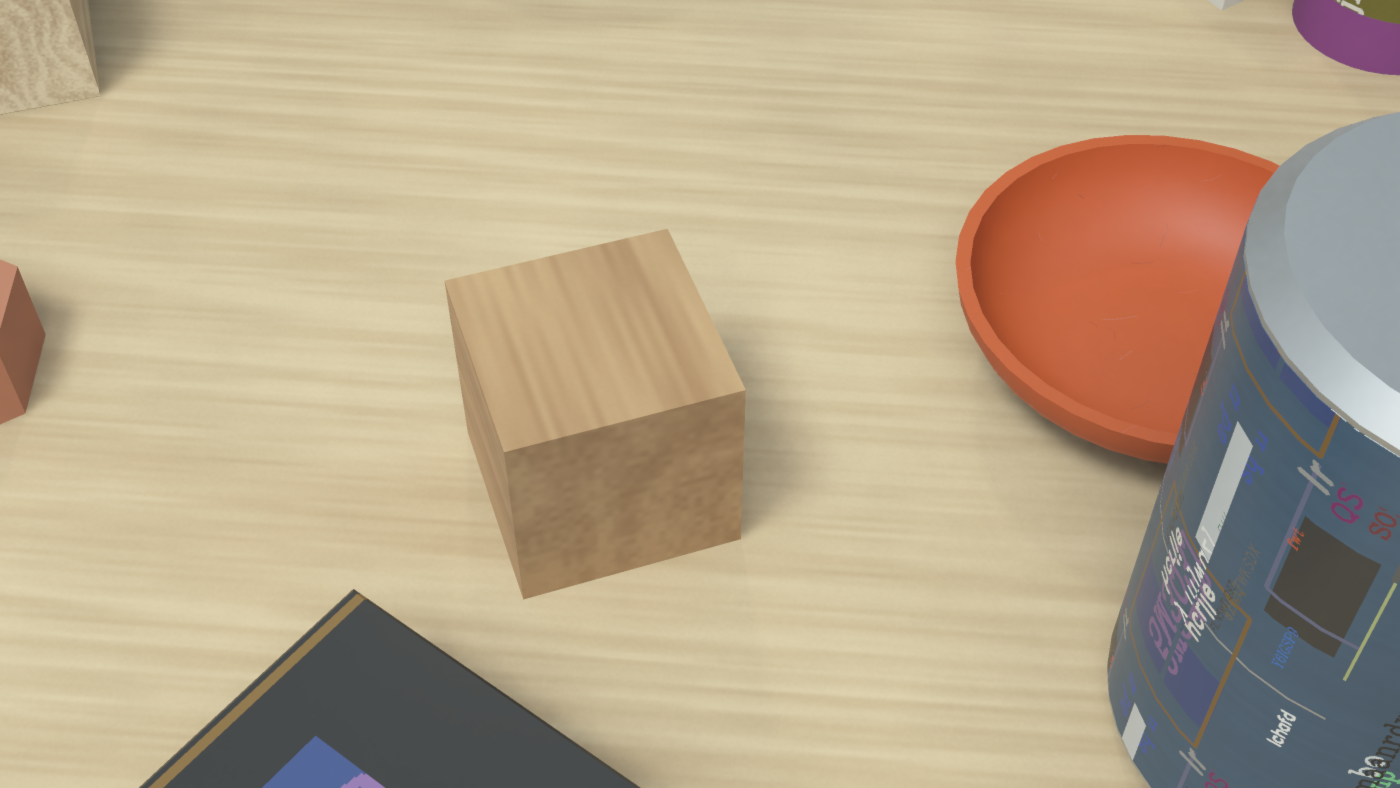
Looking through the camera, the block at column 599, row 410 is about 292 mm away.
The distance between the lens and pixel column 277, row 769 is 263 mm.
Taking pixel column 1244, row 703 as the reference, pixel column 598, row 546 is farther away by 60 mm.
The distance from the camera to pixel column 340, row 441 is 343 mm.
